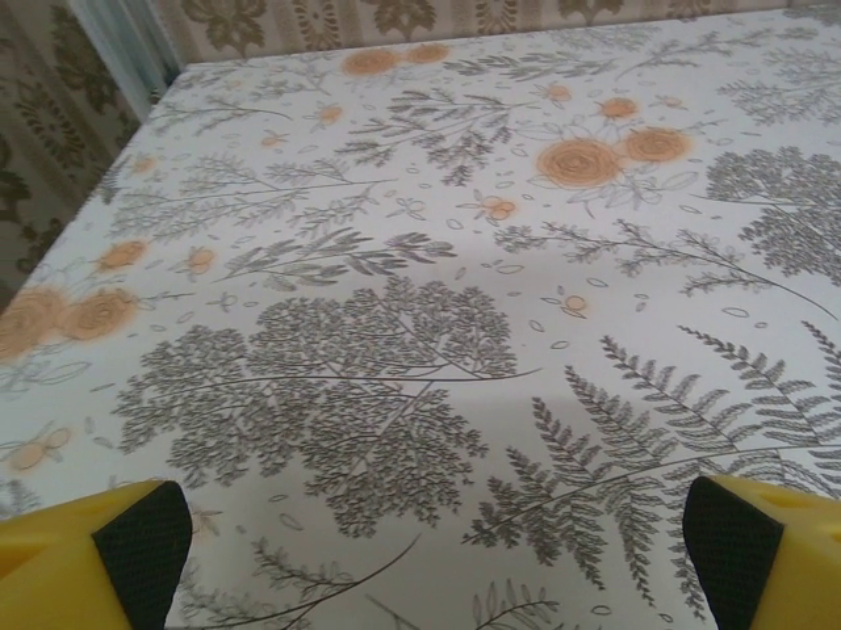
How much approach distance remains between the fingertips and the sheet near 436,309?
Around 0.122 m forward.
